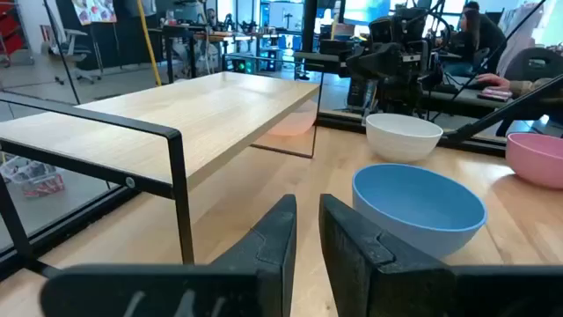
sideways offset of the light blue bowl at 423,207 from fingertips = right 18.5 centimeters
